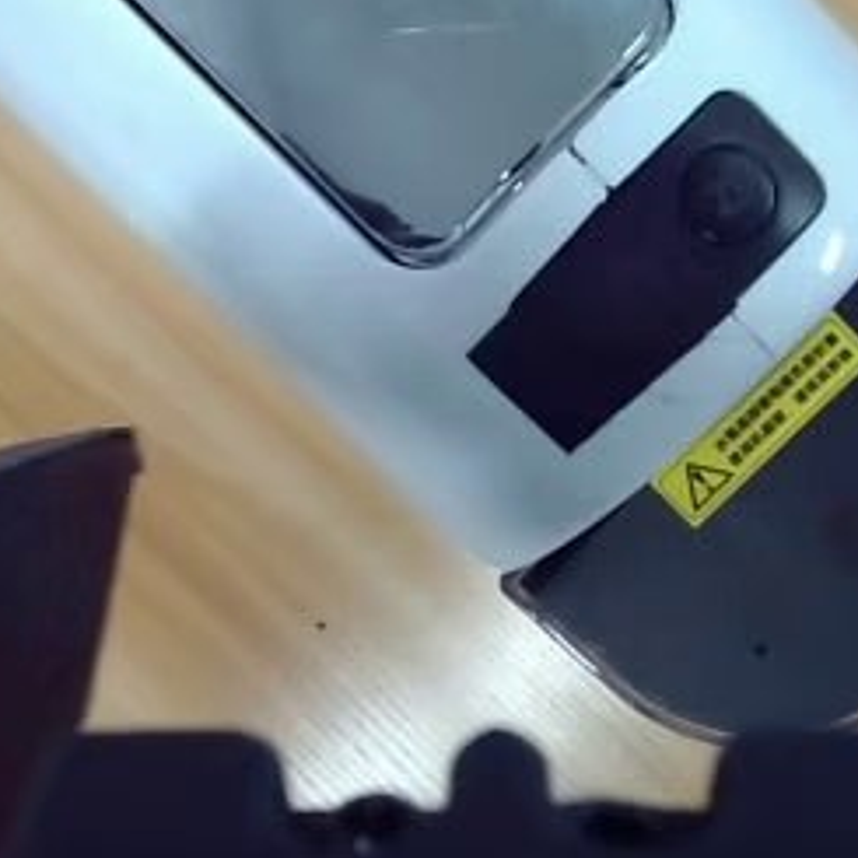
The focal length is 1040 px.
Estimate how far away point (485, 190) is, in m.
0.133
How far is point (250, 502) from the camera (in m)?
0.357
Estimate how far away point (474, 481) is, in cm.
15.0
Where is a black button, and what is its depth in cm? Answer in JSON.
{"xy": [726, 183], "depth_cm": 13.1}
